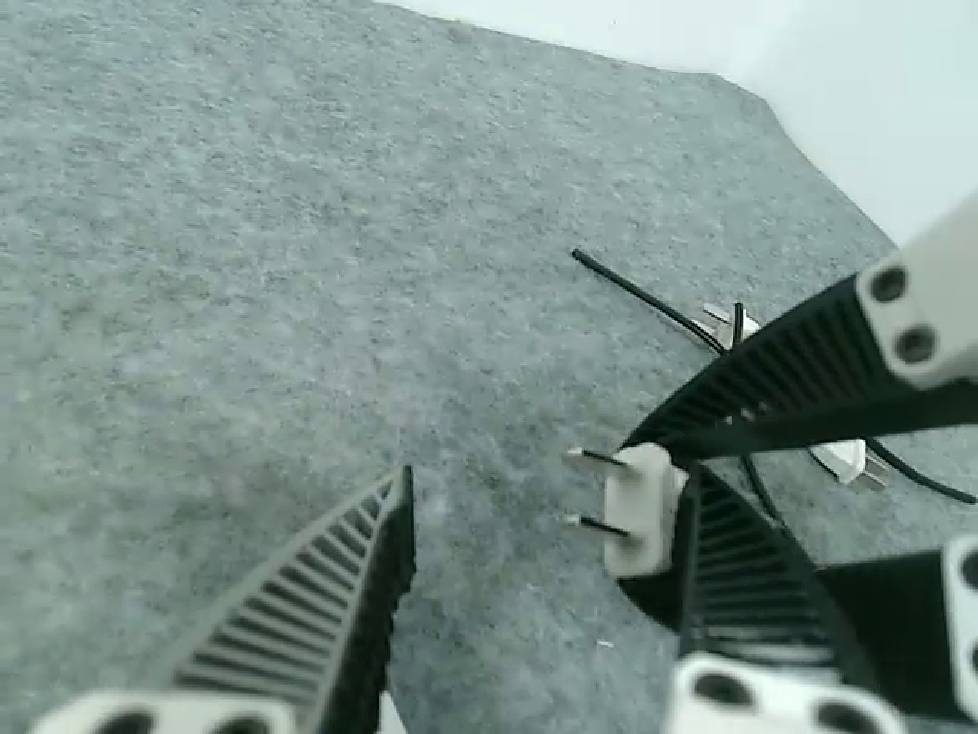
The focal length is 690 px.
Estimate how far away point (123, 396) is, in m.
0.193
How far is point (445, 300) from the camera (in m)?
0.283
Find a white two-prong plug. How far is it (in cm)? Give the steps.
Pixel: (644, 482)
Edges: (626, 448), (626, 577)
Apparent span = 577 - 448 = 129 px
Actual span ≈ 2.5 cm
Distance = focal length · actual span / apparent span = 690 · 2.5 / 129 = 13.4 cm
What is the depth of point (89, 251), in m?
0.220
